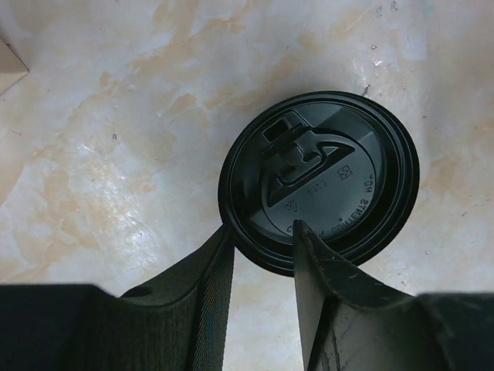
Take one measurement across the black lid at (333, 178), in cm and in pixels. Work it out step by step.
True span ≈ 9.2 cm
Opposite edges: (218, 197), (417, 165)
Span in pixels = √((417 - 218)² + (197 - 165)²) = 202 px
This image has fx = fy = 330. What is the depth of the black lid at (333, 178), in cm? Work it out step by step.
Distance from the camera = focal length × true span / span in pixels = 330 × 9.2 / 202 = 15.0 cm
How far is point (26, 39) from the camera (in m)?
0.14
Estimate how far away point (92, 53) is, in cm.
14.8
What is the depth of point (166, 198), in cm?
16.9
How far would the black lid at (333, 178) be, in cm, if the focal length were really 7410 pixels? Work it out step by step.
Distance from the camera = focal length × true span / span in pixels = 7410 × 9.2 / 202 = 337.5 cm
